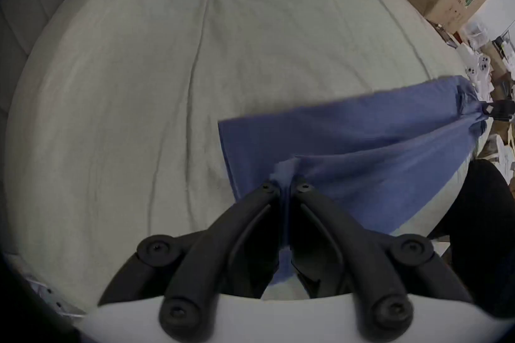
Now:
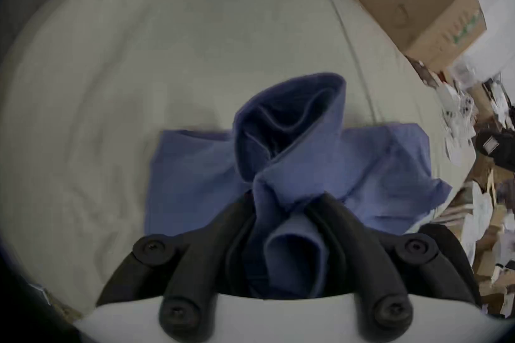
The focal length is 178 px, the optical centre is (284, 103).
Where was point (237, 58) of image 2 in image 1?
[331, 33]
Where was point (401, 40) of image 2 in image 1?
[421, 5]
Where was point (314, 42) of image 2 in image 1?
[369, 15]
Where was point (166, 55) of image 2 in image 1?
[275, 34]
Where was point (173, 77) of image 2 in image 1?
[293, 53]
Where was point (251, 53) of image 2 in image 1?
[337, 28]
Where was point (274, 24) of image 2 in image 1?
[337, 2]
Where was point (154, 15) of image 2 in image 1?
out of view
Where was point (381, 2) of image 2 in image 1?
out of view
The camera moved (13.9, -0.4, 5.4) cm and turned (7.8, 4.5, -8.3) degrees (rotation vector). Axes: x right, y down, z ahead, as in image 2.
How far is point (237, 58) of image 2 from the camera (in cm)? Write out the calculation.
Same point in image 1: (331, 33)
Lens distortion: too large to triangulate
Depth ≈ 25.1 cm
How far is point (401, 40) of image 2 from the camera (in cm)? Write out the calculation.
Same point in image 1: (421, 5)
Lens distortion: too large to triangulate
Depth ≈ 66.1 cm
